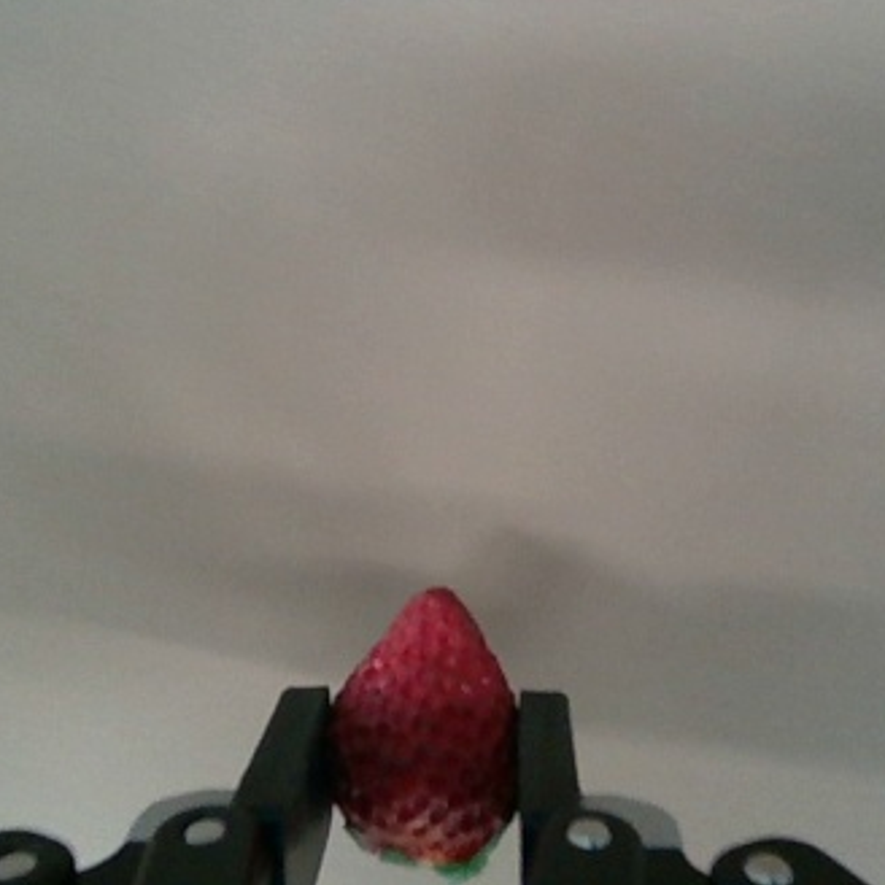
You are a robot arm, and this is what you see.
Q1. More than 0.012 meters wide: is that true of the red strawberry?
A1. yes

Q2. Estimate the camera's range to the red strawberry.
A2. 0.145 meters

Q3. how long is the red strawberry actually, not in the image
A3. 0.037 meters

